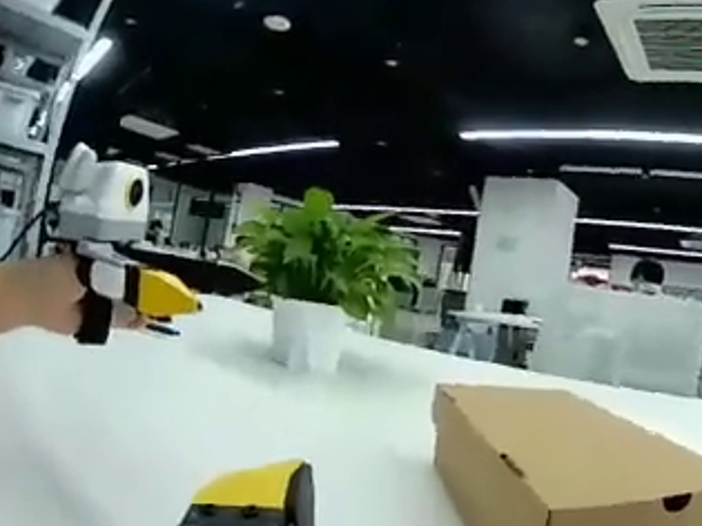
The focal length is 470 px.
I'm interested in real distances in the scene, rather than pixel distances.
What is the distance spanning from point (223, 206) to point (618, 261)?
472.4 centimetres

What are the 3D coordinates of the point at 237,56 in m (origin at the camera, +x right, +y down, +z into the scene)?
(-1.148, -1.799, 3.899)

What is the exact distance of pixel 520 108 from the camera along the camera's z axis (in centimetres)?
366.0

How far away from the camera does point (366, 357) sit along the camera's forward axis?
1090 mm

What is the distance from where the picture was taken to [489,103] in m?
3.732

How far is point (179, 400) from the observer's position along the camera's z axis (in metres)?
0.575

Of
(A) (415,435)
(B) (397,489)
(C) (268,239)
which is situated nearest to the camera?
(B) (397,489)

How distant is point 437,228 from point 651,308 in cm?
419.2

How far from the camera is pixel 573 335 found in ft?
3.714

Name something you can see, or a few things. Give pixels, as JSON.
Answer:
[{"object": "table", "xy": [121, 455]}]

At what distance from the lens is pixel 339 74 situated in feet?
12.776

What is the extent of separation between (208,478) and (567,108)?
386.9cm

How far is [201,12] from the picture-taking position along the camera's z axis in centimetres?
327.1

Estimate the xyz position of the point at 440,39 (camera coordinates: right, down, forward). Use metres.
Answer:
(0.538, -1.581, 3.010)

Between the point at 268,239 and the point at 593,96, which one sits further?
the point at 593,96

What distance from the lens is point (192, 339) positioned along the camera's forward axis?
961mm

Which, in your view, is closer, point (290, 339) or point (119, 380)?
point (119, 380)

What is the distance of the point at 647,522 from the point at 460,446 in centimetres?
19.0
